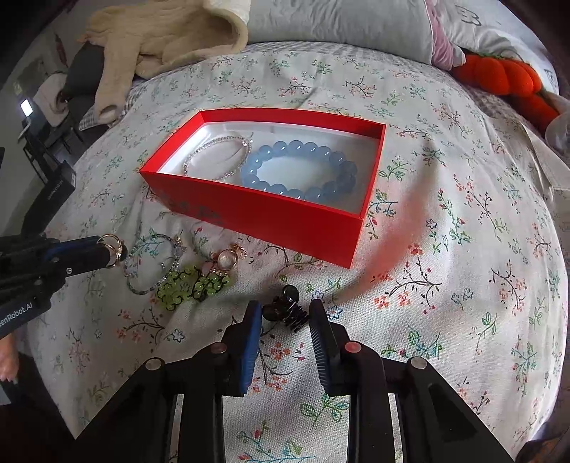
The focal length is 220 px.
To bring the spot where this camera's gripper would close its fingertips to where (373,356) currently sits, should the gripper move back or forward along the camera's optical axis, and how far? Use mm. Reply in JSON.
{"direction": "back", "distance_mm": 59}

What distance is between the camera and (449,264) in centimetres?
13.5

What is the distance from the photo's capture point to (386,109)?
25.7 cm

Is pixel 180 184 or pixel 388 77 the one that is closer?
pixel 180 184

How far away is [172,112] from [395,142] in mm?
377

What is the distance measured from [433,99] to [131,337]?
50.3 centimetres

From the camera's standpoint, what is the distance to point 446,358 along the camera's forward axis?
10.5 cm

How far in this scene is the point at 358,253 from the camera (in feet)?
0.48

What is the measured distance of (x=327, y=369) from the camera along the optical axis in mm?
71

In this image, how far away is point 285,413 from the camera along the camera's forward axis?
0.329 feet

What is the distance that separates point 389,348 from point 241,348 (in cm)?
9.2

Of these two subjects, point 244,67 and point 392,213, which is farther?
point 244,67

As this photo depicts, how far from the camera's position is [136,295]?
0.15 metres

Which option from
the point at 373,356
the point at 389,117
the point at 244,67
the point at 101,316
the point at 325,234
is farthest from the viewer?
the point at 244,67

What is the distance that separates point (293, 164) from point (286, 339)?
0.375ft

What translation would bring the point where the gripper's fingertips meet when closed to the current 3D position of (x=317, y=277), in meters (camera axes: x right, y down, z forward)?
(0.019, -0.020, 0.007)

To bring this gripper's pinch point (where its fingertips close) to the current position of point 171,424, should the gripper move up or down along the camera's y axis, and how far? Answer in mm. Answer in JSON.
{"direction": "down", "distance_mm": 22}

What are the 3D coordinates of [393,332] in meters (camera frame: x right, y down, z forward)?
(0.068, 0.051, 0.120)

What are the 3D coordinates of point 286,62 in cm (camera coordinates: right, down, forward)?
(0.2, -35.6, 30.1)

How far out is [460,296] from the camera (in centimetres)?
12.3

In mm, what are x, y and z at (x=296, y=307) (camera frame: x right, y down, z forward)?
(6, 32, 120)

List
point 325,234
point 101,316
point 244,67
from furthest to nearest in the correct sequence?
1. point 244,67
2. point 101,316
3. point 325,234

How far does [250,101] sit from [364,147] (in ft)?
0.89

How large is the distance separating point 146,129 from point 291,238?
362mm

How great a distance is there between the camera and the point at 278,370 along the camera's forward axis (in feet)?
0.38

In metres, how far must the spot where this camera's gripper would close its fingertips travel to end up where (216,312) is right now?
0.05

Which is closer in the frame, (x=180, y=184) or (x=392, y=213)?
(x=180, y=184)
